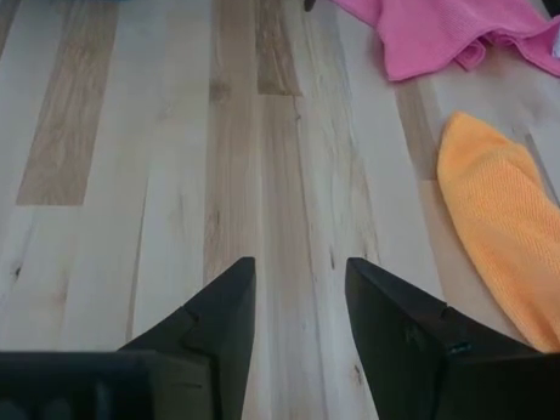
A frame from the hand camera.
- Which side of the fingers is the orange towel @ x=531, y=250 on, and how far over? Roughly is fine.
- 18 centimetres to the right.
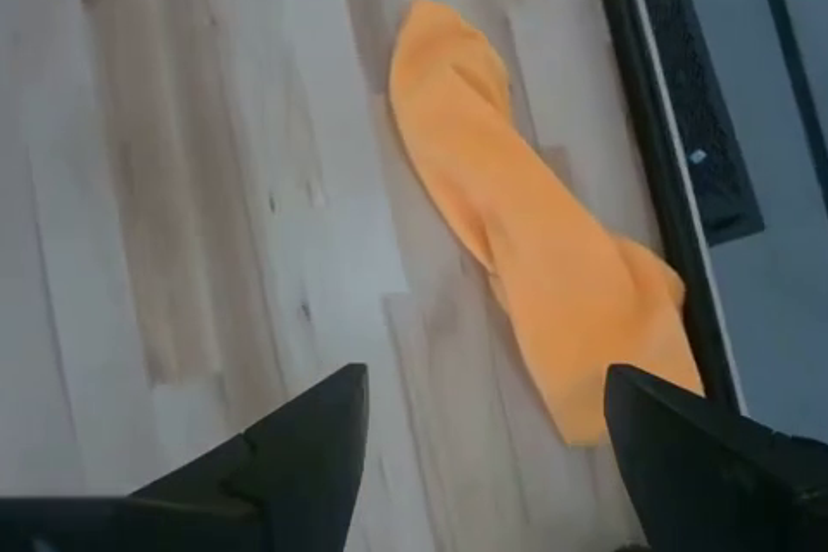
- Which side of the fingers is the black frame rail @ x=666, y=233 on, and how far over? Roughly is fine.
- 18 centimetres to the right.
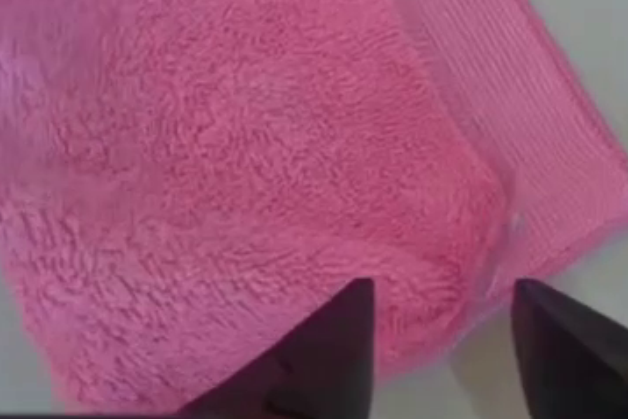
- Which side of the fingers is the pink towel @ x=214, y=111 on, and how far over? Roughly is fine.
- 6 centimetres to the left.
